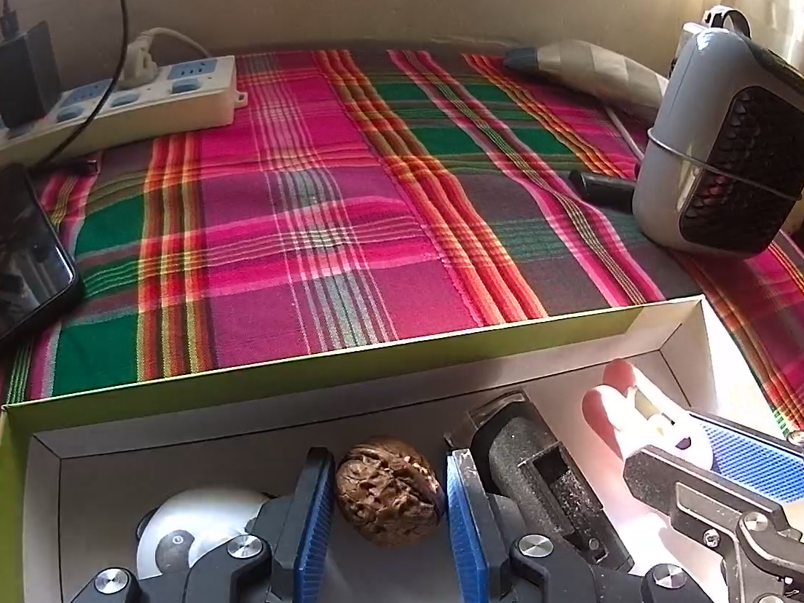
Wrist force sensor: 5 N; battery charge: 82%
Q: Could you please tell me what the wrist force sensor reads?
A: 5 N.
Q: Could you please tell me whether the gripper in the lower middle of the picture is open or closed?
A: Partly open, around an object.
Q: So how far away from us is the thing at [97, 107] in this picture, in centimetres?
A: 20.1 centimetres
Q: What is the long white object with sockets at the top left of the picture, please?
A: A power strip.
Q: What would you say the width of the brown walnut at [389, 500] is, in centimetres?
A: 2.6 centimetres
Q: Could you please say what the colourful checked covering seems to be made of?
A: It seems to be made of woven fabric.
